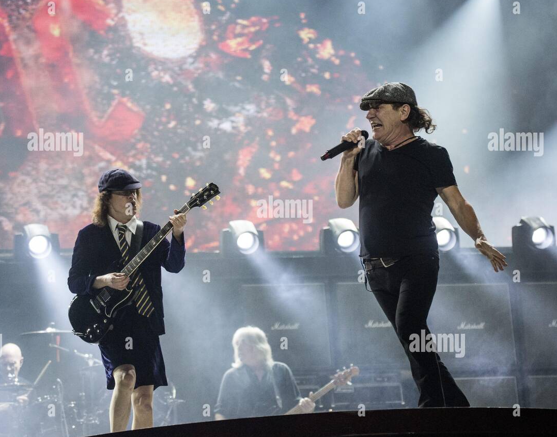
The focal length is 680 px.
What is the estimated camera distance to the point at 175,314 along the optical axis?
5.79 metres

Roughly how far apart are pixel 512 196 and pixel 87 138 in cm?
580

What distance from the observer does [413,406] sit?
18.8 feet

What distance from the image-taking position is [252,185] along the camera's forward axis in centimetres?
924

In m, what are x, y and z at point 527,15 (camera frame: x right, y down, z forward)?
(3.26, -2.67, 8.92)

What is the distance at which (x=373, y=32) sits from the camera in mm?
9266

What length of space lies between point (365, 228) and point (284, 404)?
287cm

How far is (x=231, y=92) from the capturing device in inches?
365

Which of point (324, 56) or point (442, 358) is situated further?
point (324, 56)

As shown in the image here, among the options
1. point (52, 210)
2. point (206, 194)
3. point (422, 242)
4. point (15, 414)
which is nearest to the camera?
point (422, 242)

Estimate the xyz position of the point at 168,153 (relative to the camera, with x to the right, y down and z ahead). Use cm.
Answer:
(-148, -88, 920)

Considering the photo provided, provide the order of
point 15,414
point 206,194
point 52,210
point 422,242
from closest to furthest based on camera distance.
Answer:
point 422,242 < point 206,194 < point 15,414 < point 52,210

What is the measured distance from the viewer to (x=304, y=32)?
9164 millimetres

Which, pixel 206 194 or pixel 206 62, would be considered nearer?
pixel 206 194

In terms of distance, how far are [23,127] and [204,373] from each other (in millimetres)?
4844

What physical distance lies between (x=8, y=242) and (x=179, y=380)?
13.6 ft

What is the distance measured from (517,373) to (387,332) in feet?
3.80

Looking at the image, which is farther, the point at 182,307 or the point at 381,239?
the point at 182,307

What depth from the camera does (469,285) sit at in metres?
5.88

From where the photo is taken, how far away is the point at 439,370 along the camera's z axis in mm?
2479

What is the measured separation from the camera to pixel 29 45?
889 centimetres

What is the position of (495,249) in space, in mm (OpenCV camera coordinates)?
(780, 113, 2432)

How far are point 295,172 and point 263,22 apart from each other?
6.70 ft
